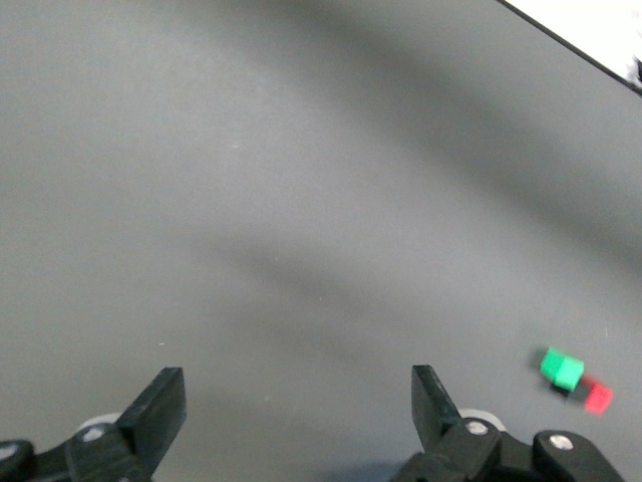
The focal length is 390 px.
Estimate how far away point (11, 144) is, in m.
0.425
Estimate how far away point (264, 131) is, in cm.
46.0
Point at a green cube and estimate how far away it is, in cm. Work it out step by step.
Pixel: (563, 369)
Endpoints: (554, 383), (567, 355)
Apparent size = √((567 − 554)² + (383 − 355)²) = 31 px
Actual size ≈ 4.6 cm
Distance = focal length × actual size ÷ apparent size = 390 × 4.6 ÷ 31 = 57.9 cm
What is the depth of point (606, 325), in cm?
59.0
